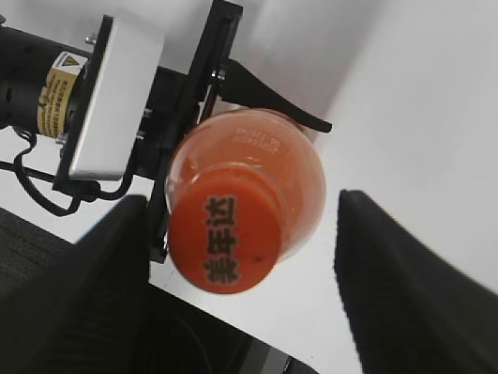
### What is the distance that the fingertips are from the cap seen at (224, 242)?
0.010 metres

